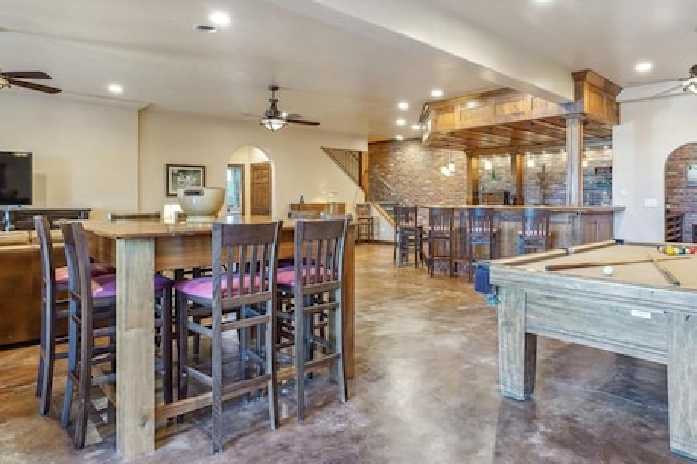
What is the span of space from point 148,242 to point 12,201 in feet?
20.4

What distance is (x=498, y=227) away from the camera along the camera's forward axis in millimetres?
6423

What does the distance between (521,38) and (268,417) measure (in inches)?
160

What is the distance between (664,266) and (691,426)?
1.06 meters

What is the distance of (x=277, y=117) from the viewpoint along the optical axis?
6741mm

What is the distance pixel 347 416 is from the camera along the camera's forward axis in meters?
2.66

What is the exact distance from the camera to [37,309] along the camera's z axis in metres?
3.99

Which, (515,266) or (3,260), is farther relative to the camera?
(3,260)

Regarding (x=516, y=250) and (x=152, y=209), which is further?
(x=152, y=209)

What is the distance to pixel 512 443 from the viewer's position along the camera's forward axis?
2.29 metres

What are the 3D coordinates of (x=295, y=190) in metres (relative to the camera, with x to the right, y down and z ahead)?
(-1.16, -0.97, 10.64)

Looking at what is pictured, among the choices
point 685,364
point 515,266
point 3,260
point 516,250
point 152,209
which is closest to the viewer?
point 685,364

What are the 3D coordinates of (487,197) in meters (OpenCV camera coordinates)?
(3.41, -0.86, 10.80)

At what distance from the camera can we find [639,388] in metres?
2.87

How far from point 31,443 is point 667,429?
3.24 metres

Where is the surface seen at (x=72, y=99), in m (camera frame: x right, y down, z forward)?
(-4.34, -2.12, 7.59)

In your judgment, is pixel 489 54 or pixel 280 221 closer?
pixel 280 221

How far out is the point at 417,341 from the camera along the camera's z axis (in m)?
3.92

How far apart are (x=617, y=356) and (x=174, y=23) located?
186 inches

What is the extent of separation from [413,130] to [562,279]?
28.7 feet

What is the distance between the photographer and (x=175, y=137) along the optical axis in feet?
29.6

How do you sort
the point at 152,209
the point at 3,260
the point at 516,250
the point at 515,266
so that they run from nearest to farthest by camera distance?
the point at 515,266, the point at 3,260, the point at 516,250, the point at 152,209

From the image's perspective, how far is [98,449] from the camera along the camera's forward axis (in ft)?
7.97
